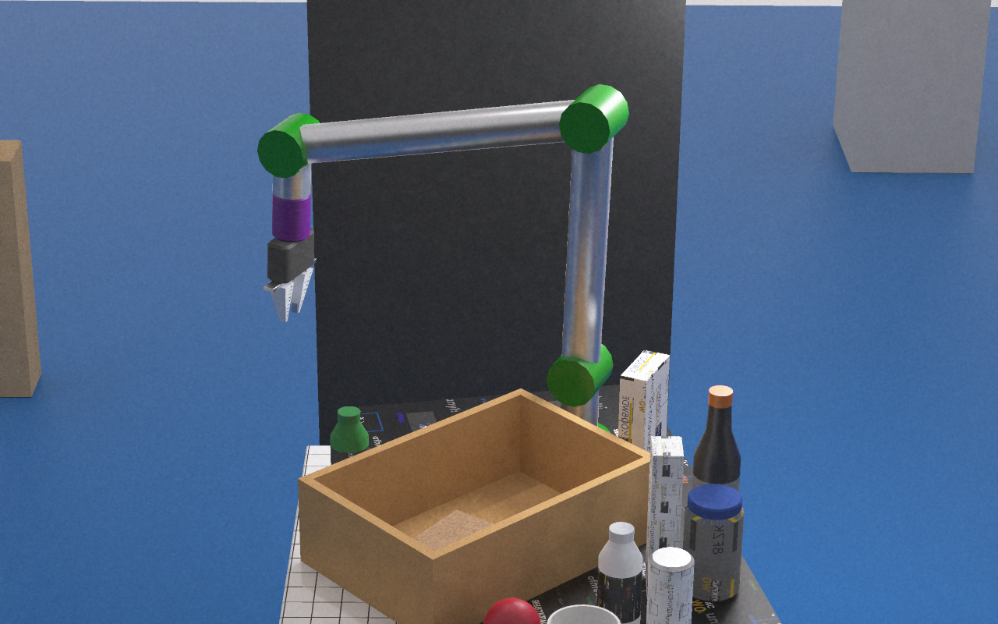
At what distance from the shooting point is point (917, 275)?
5.417 meters

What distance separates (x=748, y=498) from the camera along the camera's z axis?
4429mm

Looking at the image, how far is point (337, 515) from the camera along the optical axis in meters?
2.780

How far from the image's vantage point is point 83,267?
17.777ft

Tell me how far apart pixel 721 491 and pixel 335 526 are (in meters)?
0.478

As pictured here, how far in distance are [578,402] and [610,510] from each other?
247mm

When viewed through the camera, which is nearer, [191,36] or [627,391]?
[627,391]

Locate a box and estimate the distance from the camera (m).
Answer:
(664, 495), 2.745 m

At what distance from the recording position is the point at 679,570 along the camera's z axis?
2.615 m

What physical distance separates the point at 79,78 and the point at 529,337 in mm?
3530

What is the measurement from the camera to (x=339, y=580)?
281.9 centimetres

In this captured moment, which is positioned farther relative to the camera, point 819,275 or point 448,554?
point 819,275

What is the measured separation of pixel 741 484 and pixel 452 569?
187.7 cm

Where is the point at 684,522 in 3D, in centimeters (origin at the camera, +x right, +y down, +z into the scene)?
(22.9, 26.0, 277.6)

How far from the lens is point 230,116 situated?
638.7 cm

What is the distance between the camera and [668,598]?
2630 millimetres

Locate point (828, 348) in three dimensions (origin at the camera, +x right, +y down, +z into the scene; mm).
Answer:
(737, 81, 5049)

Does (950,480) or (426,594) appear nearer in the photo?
(426,594)
